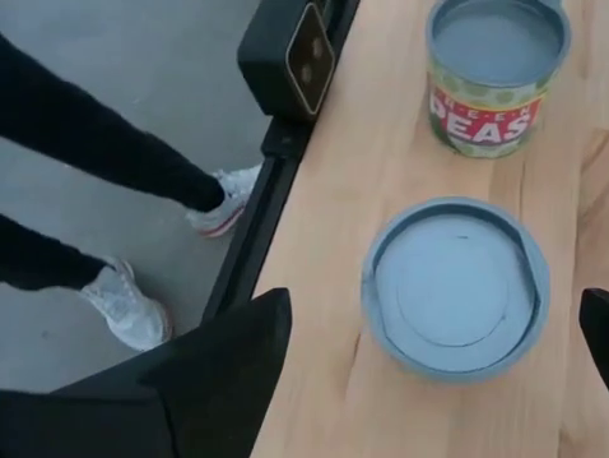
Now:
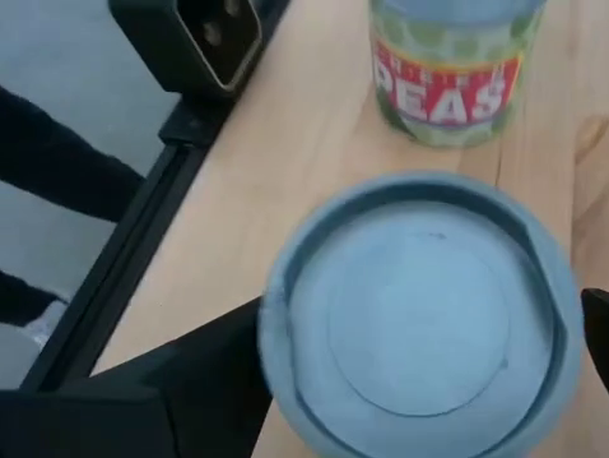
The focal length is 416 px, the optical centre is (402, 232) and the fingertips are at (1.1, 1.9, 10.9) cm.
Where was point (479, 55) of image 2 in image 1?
[513, 101]
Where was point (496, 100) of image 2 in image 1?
[523, 125]
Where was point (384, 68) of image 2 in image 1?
[439, 103]
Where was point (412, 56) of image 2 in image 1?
[463, 101]
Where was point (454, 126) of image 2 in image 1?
[490, 144]
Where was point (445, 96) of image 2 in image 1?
[485, 126]
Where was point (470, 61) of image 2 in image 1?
[507, 105]
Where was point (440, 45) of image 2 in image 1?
[485, 95]
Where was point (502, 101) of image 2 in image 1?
[527, 125]
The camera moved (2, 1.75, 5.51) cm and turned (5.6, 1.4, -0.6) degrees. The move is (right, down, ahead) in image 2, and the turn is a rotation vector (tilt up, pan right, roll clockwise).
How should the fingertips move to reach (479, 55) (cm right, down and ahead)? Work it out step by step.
In image 1: (513, 101)
Lens distortion: small
With the camera's turn undone = (513, 101) rotated by (-5.6, -1.4, 0.6) degrees = (501, 146)
Parallax in y = 146 − 55 = 91 px
Pixels from centre = 146 − 232 = -86 px
Depth = (focal length × move down − pixels from centre × move ahead) / parallax = (416 × 1.75 − (-86) × 5.51) / 91 = (728 − (-473.86)) / 91 = 1201.86 / 91 = 13.2 cm
Right of the camera = (x − centre x) × depth / focal length = (479 − 402) × 13.2 / 416 = 2.4 cm
Down from the camera = (y − centre y) × depth / focal length = (55 − 232) × 13.2 / 416 = -5.6 cm
Offset = (right, down, depth) − fingertips = (2.4, -5.6, 13.2) − (1.1, 1.9, 10.9) = (1.3, -7.5, 2.3) cm
Would the fingertips close on that exact spot? no
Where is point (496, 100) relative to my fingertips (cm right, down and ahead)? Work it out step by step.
In image 1: (523, 125)
Lens distortion: small
With the camera's turn undone = (523, 125) rotated by (-5.6, -1.4, 0.6) degrees = (511, 169)
Parallax in y = 169 − 100 = 69 px
Pixels from centre = 169 − 232 = -63 px
Depth = (focal length × move down − pixels from centre × move ahead) / parallax = (416 × 1.75 − (-63) × 5.51) / 69 = (728 − (-347.13)) / 69 = 1075.13 / 69 = 15.6 cm
Right of the camera = (x − centre x) × depth / focal length = (496 − 402) × 15.6 / 416 = 3.5 cm
Down from the camera = (y − centre y) × depth / focal length = (100 − 232) × 15.6 / 416 = -4.9 cm
Offset = (right, down, depth) − fingertips = (3.5, -4.9, 15.6) − (1.1, 1.9, 10.9) = (2.4, -6.8, 4.7) cm
Would the fingertips close on that exact spot? no
